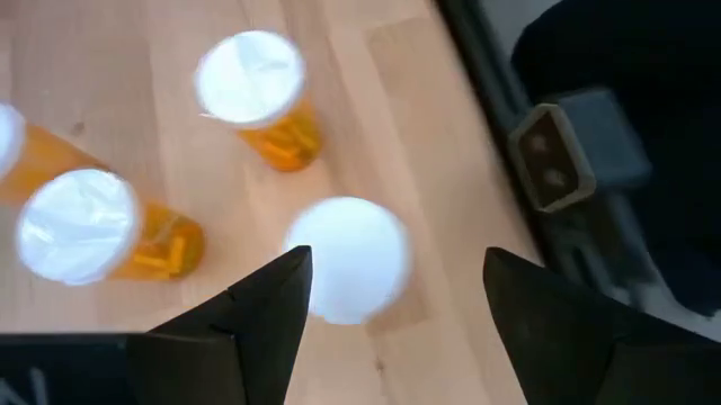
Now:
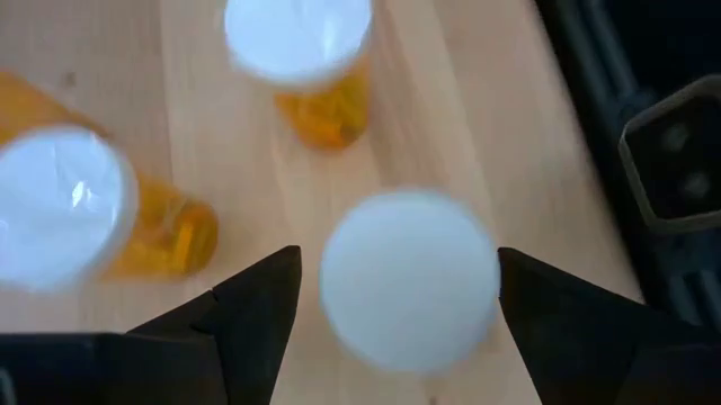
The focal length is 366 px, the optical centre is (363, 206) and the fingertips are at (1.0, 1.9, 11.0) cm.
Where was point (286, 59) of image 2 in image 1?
[245, 107]
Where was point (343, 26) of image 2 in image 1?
[284, 80]
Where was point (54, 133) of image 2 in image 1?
[78, 172]
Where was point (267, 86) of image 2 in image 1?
[233, 127]
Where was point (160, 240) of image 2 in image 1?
[157, 250]
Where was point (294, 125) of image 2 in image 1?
[260, 152]
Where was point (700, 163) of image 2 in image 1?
[552, 161]
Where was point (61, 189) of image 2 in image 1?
[84, 212]
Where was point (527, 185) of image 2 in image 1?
[450, 187]
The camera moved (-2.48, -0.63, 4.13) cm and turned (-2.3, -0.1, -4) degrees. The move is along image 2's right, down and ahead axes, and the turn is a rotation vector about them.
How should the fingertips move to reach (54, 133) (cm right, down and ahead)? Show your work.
In image 1: (78, 172)
Lens distortion: small, but the parallax is too slight for a reliable depth
Estimated depth ≈ 10.6 cm
Right of the camera ≈ -9.1 cm
Down from the camera ≈ -2.1 cm
From the fingertips = (right, down, depth) − fingertips = (-9.1, -2.1, 10.6) − (1.0, 1.9, 11.0) = (-10.1, -4.0, -0.4) cm
Is that point where the fingertips would close? no
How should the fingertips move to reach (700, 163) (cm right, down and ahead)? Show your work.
In image 1: (552, 161)
Lens distortion: small
Without the rotation = (552, 161) rotated by (2.3, 0.1, 4) degrees = (557, 159)
Disparity in x = 557 − 700 = -143 px
Pixels from centre = 557 − 363 = 194 px
Depth = (focal length × move right − pixels from centre × move ahead) / disparity = (366 × (-2.48) − 194 × 4.13) / (-143) = (-907.68 − 801.22) / (-143) = -1708.9 / (-143) = 12.0 cm
Right of the camera ≈ 11.2 cm
Down from the camera ≈ -1.4 cm
From the fingertips = (right, down, depth) − fingertips = (11.2, -1.4, 12.0) − (1.0, 1.9, 11.0) = (10.2, -3.3, 1.0) cm
Is that point where the fingertips would close? no
